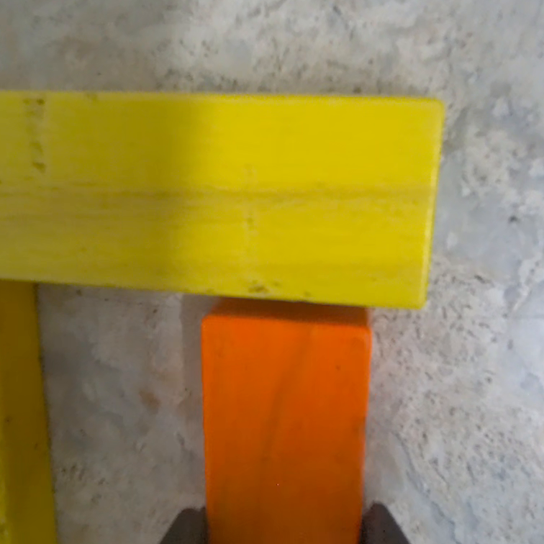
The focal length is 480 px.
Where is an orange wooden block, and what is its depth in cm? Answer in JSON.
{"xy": [284, 357], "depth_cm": 7.8}
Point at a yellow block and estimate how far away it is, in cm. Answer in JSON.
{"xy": [221, 195], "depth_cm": 7.5}
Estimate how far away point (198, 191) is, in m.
0.075
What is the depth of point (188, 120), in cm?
7.3
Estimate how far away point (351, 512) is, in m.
0.082
